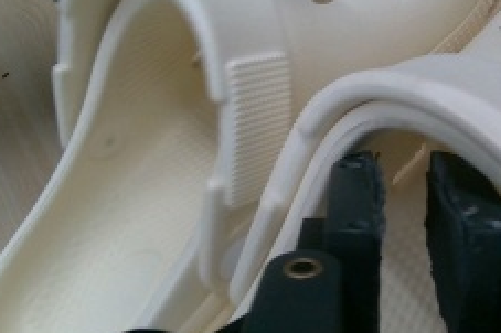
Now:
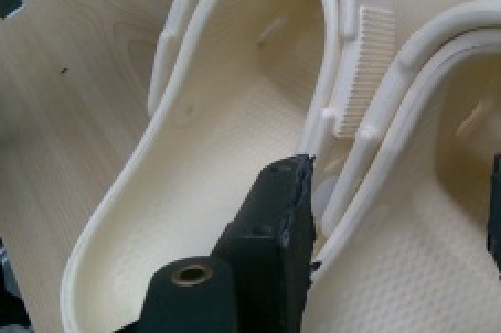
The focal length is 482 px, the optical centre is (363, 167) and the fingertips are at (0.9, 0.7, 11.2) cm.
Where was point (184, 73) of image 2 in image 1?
[96, 106]
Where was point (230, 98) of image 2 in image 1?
[159, 126]
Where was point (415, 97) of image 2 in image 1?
[319, 167]
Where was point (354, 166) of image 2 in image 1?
[260, 233]
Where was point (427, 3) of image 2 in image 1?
[358, 38]
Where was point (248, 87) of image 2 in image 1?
[174, 117]
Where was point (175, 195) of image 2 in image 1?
[95, 233]
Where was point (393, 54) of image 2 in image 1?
[294, 115]
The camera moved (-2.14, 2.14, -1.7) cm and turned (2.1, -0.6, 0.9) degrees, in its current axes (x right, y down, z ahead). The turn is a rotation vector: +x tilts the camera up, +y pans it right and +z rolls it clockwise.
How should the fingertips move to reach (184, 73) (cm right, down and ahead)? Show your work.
Match in image 1: (96, 106)
Lens distortion: small
Without the rotation = (96, 106) rotated by (-2.1, 0.6, -0.9) degrees = (103, 128)
Parallax in x = 103 - 184 = -81 px
Pixels from centre = 103 - 363 = -260 px
Depth = (focal length * move right - pixels from centre * move ahead) / parallax = (482 * (-2.14) - (-260) * (-1.7)) / (-81) = (-1031.48 - 442) / (-81) = -1473.48 / (-81) = 18.2 cm
Right of the camera = (x - centre x) * depth / focal length = (184 - 363) * 18.2 / 482 = -6.8 cm
Down from the camera = (y - centre y) * depth / focal length = (73 - 167) * 18.2 / 482 = -3.5 cm
From the fingertips = (right, down, depth) - fingertips = (-6.8, -3.5, 18.2) - (0.9, 0.7, 11.2) = (-7.7, -4.2, 7.0) cm
Is that point where the fingertips would close? no
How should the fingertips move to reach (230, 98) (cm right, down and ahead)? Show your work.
Match in image 1: (159, 126)
Lens distortion: small
Without the rotation = (159, 126) rotated by (-2.1, 0.6, -0.9) degrees = (165, 147)
Parallax in x = 165 - 230 = -65 px
Pixels from centre = 165 - 363 = -198 px
Depth = (focal length * move right - pixels from centre * move ahead) / parallax = (482 * (-2.14) - (-198) * (-1.7)) / (-65) = (-1031.48 - 336.6) / (-65) = -1368.08 / (-65) = 21.0 cm
Right of the camera = (x - centre x) * depth / focal length = (230 - 363) * 21.0 / 482 = -5.8 cm
Down from the camera = (y - centre y) * depth / focal length = (98 - 167) * 21.0 / 482 = -3.0 cm
From the fingertips = (right, down, depth) - fingertips = (-5.8, -3.0, 21.0) - (0.9, 0.7, 11.2) = (-6.7, -3.7, 9.8) cm
Is that point where the fingertips would close? no
